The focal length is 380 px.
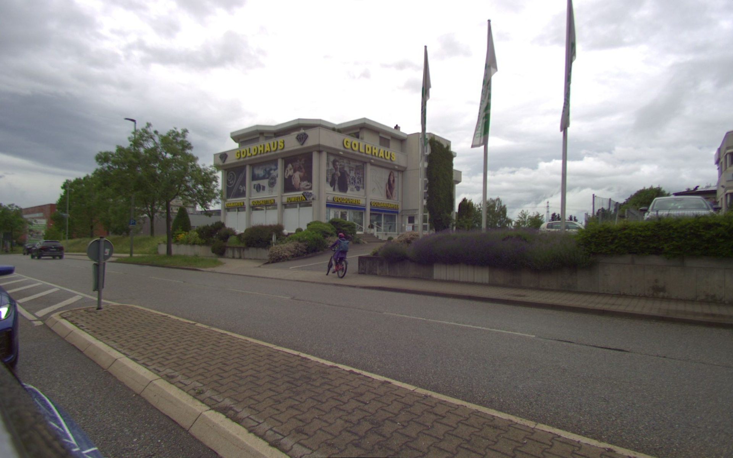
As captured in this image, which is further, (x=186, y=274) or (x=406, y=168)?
(x=406, y=168)

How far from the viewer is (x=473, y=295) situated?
32.7ft

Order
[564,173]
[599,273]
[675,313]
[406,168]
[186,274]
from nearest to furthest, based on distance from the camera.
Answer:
[675,313], [599,273], [564,173], [186,274], [406,168]

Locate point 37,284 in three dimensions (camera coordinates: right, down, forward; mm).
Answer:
(-11090, 1879, 13048)

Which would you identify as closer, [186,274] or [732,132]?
[186,274]

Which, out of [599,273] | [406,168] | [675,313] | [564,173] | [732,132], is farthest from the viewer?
[406,168]

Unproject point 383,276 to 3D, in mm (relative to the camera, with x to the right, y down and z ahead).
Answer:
(844, 1793, 14531)

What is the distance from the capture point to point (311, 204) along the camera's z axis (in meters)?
33.7

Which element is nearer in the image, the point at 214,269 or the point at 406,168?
the point at 214,269

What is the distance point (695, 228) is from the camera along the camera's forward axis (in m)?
8.83

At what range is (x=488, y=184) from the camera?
1328 cm

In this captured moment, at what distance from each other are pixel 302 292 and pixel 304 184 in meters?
24.1

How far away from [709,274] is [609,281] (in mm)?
1949

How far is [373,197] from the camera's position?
38.9 m

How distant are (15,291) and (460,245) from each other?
13397 millimetres

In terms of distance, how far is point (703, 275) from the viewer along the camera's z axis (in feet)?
28.5

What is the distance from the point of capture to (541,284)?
35.9 feet

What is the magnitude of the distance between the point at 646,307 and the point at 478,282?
4.67 m

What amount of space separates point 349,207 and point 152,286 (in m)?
24.1

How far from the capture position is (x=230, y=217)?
139 feet

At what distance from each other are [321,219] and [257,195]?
9.50m

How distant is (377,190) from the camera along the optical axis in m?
39.5

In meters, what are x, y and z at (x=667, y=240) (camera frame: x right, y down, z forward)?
(7.37, 0.30, 9.16)
